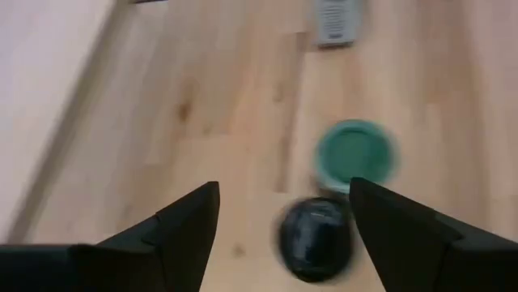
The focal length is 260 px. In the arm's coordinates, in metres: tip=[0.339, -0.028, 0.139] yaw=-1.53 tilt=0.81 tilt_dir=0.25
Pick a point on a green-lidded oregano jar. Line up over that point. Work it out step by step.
Green-lidded oregano jar: pixel (356, 154)
Going straight down, the gripper lands at: (294, 212)
Gap right in the image ≈ 0.036 m
Gap up in the image ≈ 0.029 m
Image right, in the arm's axes = (cos(yaw), sin(yaw)) = (cos(-1.53), sin(-1.53)) = (0.041, -0.999)
Image up, in the arm's axes = (-sin(yaw), cos(yaw)) = (0.999, 0.041)
Move = gap right × image right + gap up × image up = 0.036 × (0.041, -0.999) + 0.029 × (0.999, 0.041) = (0.030, -0.035) m
Target = tip + move = (0.339, -0.028) + (0.030, -0.035) = (0.369, -0.063) m
Length of the move = √(0.030² + (-0.035)²) = 0.046 m
Lined up already (within 0.02 m)? 0.046 ≥ 0.02, so no
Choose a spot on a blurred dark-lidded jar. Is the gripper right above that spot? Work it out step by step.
Blurred dark-lidded jar: pixel (316, 238)
Going straight down, the gripper lands at: (294, 212)
Gap right in the image ≈ 0.010 m
Gap up in the image ≈ -0.013 m
Image right, in the arm's axes = (cos(yaw), sin(yaw)) = (cos(-1.53), sin(-1.53)) = (0.041, -0.999)
Image up, in the arm's axes = (-sin(yaw), cos(yaw)) = (0.999, 0.041)
Move = gap right × image right + gap up × image up = 0.010 × (0.041, -0.999) + (-0.013) × (0.999, 0.041) = (-0.013, -0.011) m
Target = tip + move = (0.339, -0.028) + (-0.013, -0.011) = (0.326, -0.039) m
Length of the move = √((-0.013)² + (-0.011)²) = 0.017 m
Lined up (within 0.02 m)? 0.017 < 0.02, so yes
